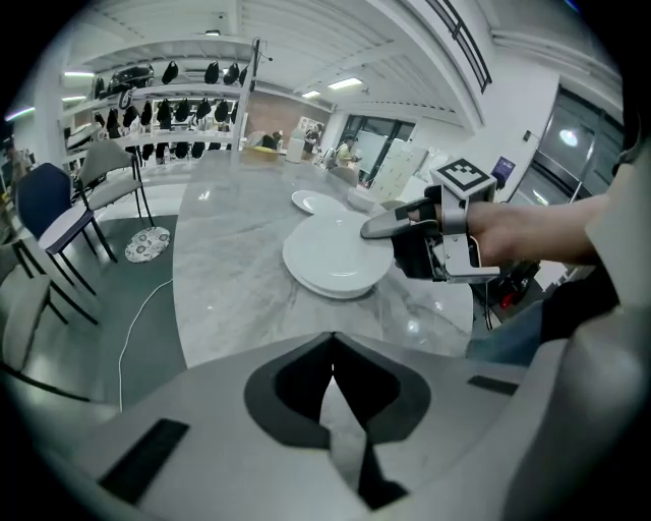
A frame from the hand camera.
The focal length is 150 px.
Operator: Which is nearer to the camera, would you say: the point at <235, 182> or the point at <425, 319>?
[A] the point at <235, 182>
[B] the point at <425, 319>
Robot: B
Operator: Which is nearer to the camera, would you say: the point at <276, 280> or the point at <444, 316>?
[A] the point at <444, 316>
[B] the point at <276, 280>
Robot: B
Operator: Which is nearer to the camera, would you say: the point at <298, 170> or the point at <201, 347>?
[A] the point at <298, 170>
[B] the point at <201, 347>
Robot: B
